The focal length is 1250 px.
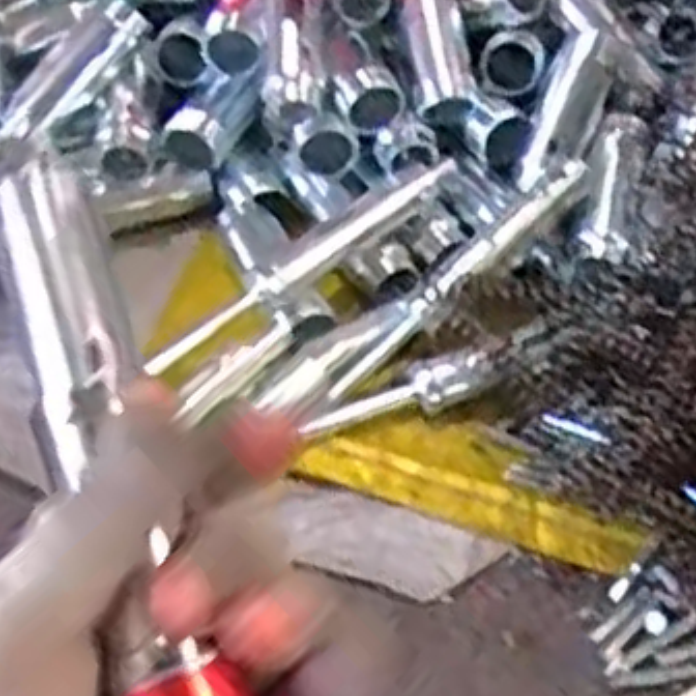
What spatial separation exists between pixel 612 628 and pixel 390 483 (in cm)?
8.8

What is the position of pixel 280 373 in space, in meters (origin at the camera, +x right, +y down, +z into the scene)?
(-0.023, 0.009, 0.446)

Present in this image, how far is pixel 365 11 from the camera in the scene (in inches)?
20.40

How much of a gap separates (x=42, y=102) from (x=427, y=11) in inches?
6.26

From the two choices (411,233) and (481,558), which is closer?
(481,558)

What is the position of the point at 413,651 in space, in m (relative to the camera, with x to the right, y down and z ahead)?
(0.021, 0.096, 0.407)

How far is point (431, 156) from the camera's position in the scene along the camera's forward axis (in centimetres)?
50.6

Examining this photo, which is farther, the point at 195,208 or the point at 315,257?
the point at 195,208

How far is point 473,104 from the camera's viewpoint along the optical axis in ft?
1.640

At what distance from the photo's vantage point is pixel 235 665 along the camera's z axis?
0.273m

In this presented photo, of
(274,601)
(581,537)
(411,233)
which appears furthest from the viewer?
(411,233)

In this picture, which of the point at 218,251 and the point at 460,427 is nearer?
the point at 460,427

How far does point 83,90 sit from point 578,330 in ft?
0.730

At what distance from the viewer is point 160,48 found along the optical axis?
0.525 m

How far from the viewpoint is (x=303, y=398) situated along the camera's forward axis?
1.469 feet

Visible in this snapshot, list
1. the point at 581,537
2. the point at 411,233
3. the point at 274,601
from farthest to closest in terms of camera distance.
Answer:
1. the point at 411,233
2. the point at 581,537
3. the point at 274,601

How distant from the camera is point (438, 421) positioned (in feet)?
1.488

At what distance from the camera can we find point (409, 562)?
0.422 metres

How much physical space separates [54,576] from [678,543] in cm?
22.9

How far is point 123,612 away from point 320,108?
0.275 m

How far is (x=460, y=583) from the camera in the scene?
421mm

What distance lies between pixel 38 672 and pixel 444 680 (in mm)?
172

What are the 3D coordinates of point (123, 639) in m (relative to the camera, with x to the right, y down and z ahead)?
(-0.046, 0.059, 0.266)
